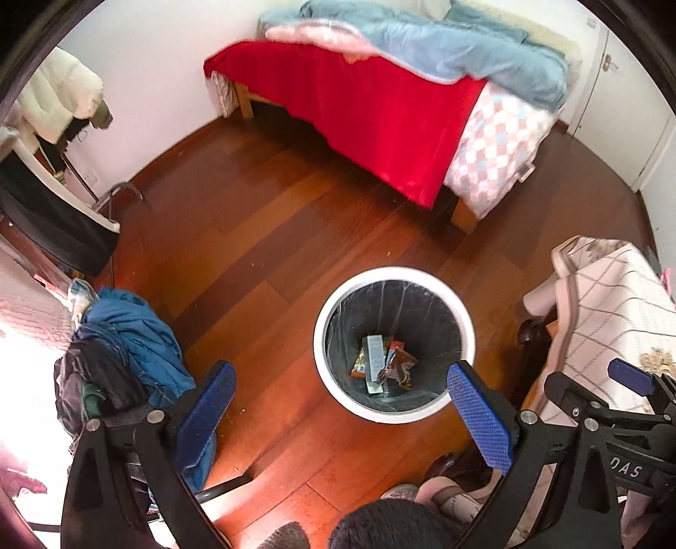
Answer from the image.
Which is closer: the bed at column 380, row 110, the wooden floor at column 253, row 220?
The bed, it seems.
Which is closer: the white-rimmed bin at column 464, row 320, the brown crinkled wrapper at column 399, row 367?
The white-rimmed bin, it seems.
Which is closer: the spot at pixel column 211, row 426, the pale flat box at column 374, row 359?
The spot at pixel column 211, row 426, it seems.
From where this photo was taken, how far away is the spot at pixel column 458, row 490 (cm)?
It's about 24.8 cm away.
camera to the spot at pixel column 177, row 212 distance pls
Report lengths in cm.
Depth: 91.3 cm.
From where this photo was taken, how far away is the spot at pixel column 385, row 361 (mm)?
About 569 mm.
